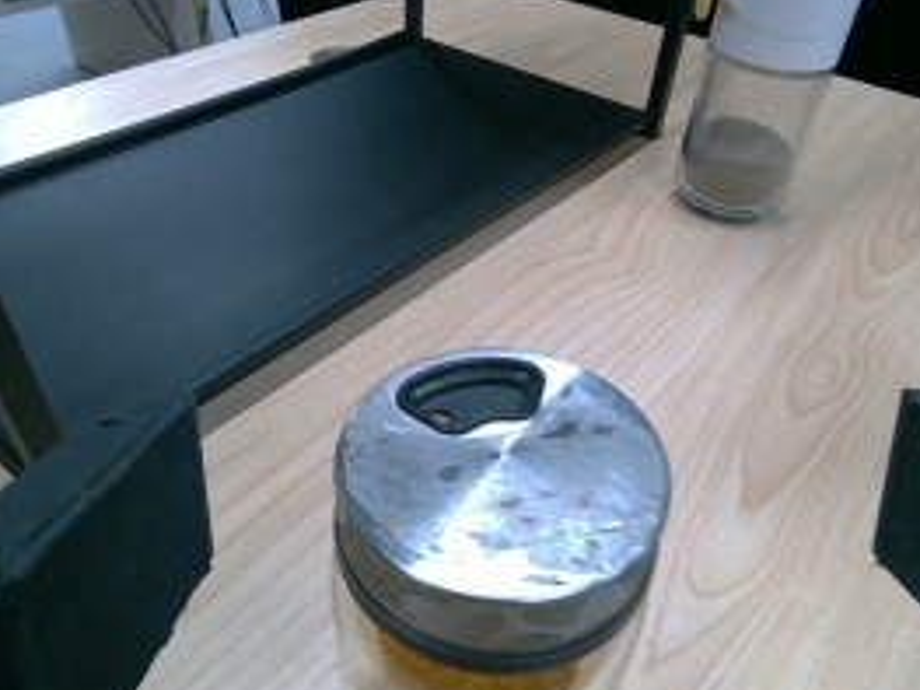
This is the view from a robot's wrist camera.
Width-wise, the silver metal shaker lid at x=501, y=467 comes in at 5.4 cm.
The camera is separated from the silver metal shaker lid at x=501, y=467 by 13.1 cm.
